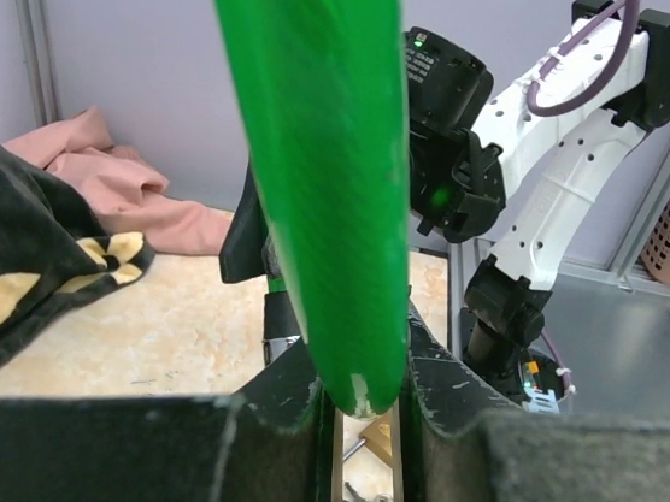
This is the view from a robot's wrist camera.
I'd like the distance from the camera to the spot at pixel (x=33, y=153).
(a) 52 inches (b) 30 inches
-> (b) 30 inches
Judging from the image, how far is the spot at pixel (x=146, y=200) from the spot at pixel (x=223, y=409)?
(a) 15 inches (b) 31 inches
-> (b) 31 inches
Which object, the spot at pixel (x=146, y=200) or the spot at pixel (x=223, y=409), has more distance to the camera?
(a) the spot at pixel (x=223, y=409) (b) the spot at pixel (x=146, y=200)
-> (b) the spot at pixel (x=146, y=200)
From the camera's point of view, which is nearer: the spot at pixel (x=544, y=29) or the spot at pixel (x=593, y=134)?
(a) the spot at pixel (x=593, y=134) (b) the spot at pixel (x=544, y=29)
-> (a) the spot at pixel (x=593, y=134)
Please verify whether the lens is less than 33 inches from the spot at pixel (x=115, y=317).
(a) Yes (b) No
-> (a) Yes
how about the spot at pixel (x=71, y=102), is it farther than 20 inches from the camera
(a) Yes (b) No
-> (a) Yes
